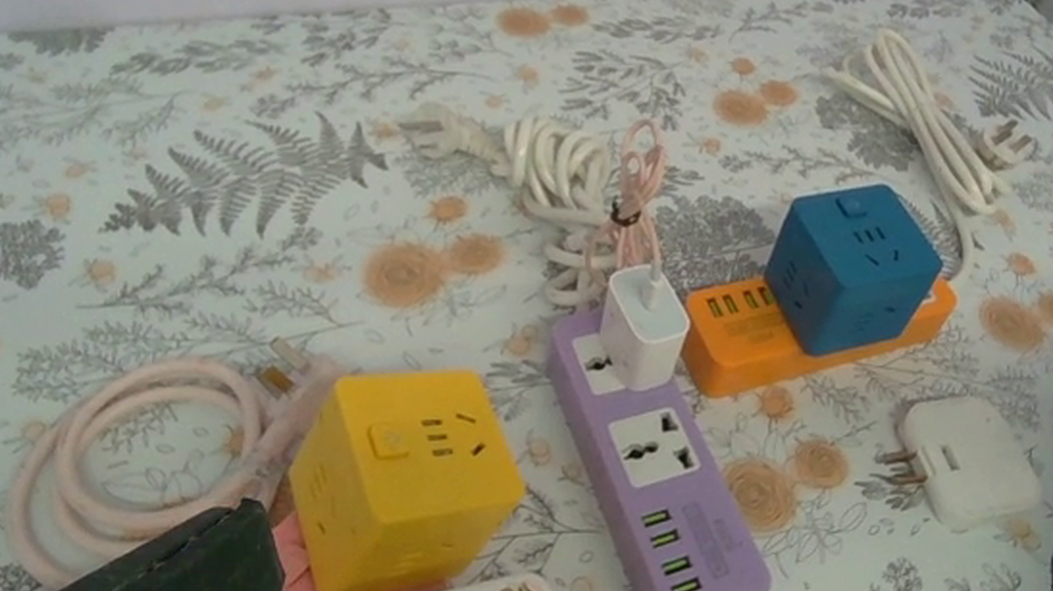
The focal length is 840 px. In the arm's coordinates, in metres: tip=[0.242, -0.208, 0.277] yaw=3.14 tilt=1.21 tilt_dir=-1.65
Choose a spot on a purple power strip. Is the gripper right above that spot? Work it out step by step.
Purple power strip: pixel (693, 563)
Spot straight below the gripper: below the image
Gap right in the image ≈ 0.062 m
Gap up in the image ≈ 0.106 m
Image right, in the arm's axes = (cos(yaw), sin(yaw)) = (cos(3.14), sin(3.14)) = (-1.000, 0.002)
Image up, in the arm's axes = (-sin(yaw), cos(yaw)) = (-0.002, -1.000)
Move = gap right × image right + gap up × image up = 0.062 × (-1.000, 0.002) + 0.106 × (-0.002, -1.000) = (-0.062, -0.106) m
New position = tip + move = (0.242, -0.208) + (-0.062, -0.106) = (0.180, -0.314) m
Distance to move = √((-0.062)² + (-0.106)²) = 0.123 m
Lined up (within 0.02 m)? 0.123 ≥ 0.02, so no
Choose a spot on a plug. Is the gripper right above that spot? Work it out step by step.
Plug: pixel (643, 312)
Spot straight below the gripper: below the image
Gap right in the image ≈ 0.033 m
Gap up in the image ≈ 0.200 m
Image right, in the arm's axes = (cos(yaw), sin(yaw)) = (cos(3.14), sin(3.14)) = (-1.000, 0.002)
Image up, in the arm's axes = (-sin(yaw), cos(yaw)) = (-0.002, -1.000)
Move = gap right × image right + gap up × image up = 0.033 × (-1.000, 0.002) + 0.200 × (-0.002, -1.000) = (-0.033, -0.200) m
New position = tip + move = (0.242, -0.208) + (-0.033, -0.200) = (0.209, -0.408) m
Distance to move = √((-0.033)² + (-0.200)²) = 0.203 m
Lined up (within 0.02 m)? 0.203 ≥ 0.02, so no
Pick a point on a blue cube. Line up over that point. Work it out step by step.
Blue cube: pixel (853, 268)
Spot straight below the gripper: below the image
Gap right in the image ≈ 0.129 m
Gap up in the image ≈ 0.224 m
Image right, in the arm's axes = (cos(yaw), sin(yaw)) = (cos(3.14), sin(3.14)) = (-1.000, 0.002)
Image up, in the arm's axes = (-sin(yaw), cos(yaw)) = (-0.002, -1.000)
Move = gap right × image right + gap up × image up = 0.129 × (-1.000, 0.002) + 0.224 × (-0.002, -1.000) = (-0.129, -0.224) m
New position = tip + move = (0.242, -0.208) + (-0.129, -0.224) = (0.113, -0.432) m
Distance to move = √((-0.129)² + (-0.224)²) = 0.258 m
Already lined up (within 0.02 m)? 0.258 ≥ 0.02, so no
